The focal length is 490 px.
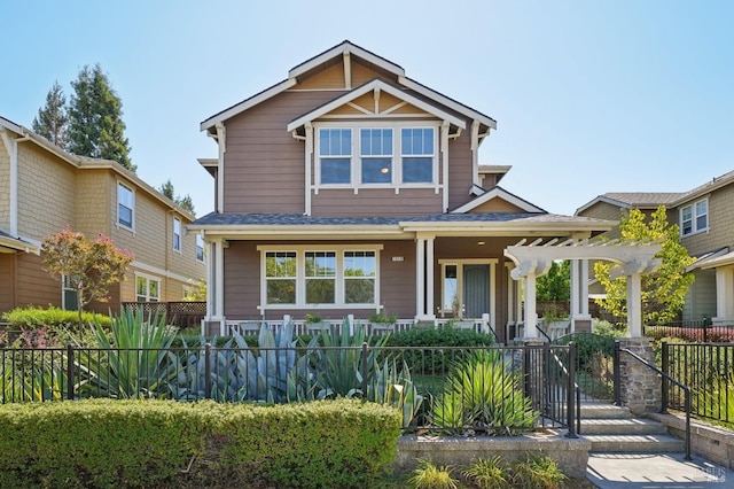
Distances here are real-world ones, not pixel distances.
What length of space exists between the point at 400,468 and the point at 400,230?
699 cm

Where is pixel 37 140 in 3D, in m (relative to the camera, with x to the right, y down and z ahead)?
(-9.63, -3.03, 14.17)

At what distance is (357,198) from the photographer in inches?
524

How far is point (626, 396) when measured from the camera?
25.1 ft

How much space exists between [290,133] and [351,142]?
74.2 inches

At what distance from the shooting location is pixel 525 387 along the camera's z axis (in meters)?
7.13

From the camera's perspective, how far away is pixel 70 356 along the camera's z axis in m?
5.88

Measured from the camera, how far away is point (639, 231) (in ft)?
54.9

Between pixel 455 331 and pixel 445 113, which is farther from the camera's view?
pixel 445 113

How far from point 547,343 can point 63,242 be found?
430 inches

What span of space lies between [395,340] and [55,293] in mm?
11499

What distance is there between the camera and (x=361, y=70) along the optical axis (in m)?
14.4

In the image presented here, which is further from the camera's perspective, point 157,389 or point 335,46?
point 335,46

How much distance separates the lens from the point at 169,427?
504cm

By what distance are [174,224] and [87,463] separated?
61.6ft

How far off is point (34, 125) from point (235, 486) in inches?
1407

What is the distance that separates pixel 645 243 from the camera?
27.5ft

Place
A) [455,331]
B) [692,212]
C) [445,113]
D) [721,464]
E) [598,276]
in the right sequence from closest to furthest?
[721,464], [455,331], [445,113], [598,276], [692,212]

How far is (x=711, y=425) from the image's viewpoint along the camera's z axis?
6.43m

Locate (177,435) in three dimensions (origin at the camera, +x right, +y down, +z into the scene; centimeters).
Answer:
(-197, 198, 504)

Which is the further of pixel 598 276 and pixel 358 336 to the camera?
pixel 598 276

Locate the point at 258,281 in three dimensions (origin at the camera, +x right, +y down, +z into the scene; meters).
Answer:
(-3.01, 1.03, 13.47)

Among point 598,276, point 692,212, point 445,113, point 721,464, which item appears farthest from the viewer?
point 692,212
